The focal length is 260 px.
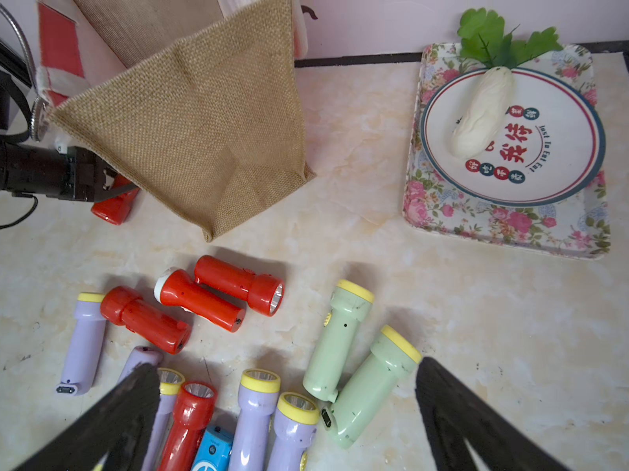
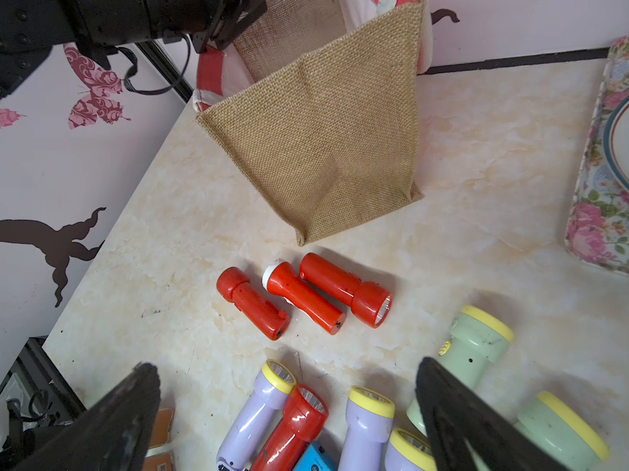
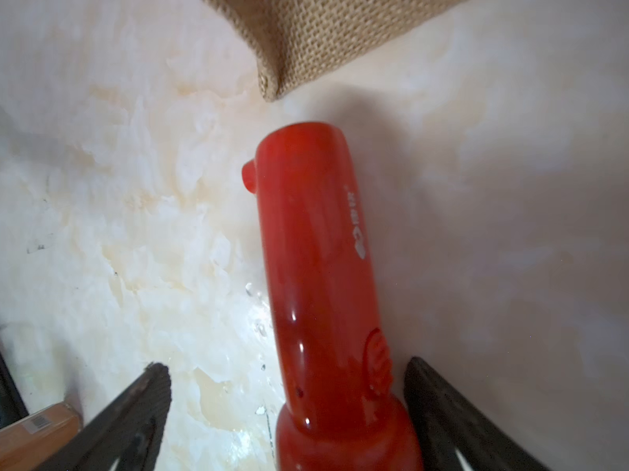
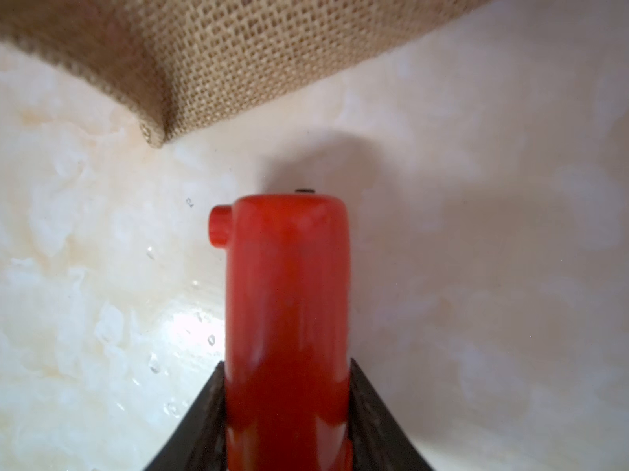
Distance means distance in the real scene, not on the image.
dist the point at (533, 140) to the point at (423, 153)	3.2 centimetres.
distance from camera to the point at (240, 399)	6.8 centimetres.
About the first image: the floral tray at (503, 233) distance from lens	35.6 centimetres.
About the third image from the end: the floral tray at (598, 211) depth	31.5 centimetres.
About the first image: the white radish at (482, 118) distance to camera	34.6 centimetres.
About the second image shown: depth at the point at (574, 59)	39.4 centimetres.
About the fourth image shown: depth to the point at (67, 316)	11.0 centimetres.
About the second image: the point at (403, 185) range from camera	36.4 centimetres.
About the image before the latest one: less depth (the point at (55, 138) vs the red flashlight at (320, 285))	The red flashlight at (320, 285).
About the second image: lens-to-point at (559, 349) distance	28.5 centimetres.
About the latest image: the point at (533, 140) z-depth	8.8 centimetres.
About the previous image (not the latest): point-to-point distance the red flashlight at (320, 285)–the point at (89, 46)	26.4 centimetres.
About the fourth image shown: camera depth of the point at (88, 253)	10.5 centimetres.
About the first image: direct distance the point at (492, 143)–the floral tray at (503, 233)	12.0 centimetres.
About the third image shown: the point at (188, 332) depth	15.4 centimetres.
